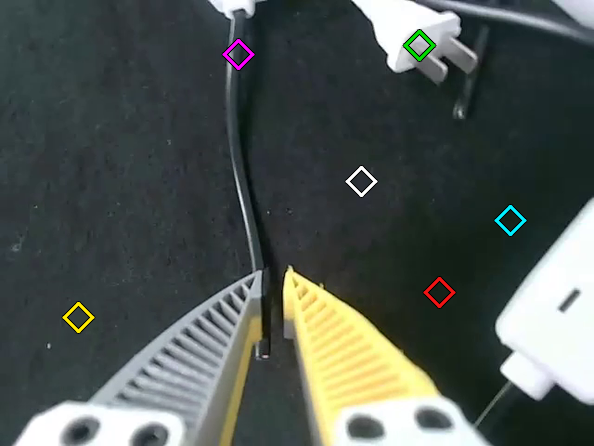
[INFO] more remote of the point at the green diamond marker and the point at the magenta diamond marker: The point at the magenta diamond marker
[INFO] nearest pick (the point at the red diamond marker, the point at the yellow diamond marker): The point at the red diamond marker
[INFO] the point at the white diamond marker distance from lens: 11.6 centimetres
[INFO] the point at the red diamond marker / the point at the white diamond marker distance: 3.6 centimetres
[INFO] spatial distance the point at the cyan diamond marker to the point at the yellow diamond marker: 13.8 centimetres
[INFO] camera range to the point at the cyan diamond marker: 10.2 centimetres
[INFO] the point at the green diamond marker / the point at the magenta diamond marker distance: 5.9 centimetres
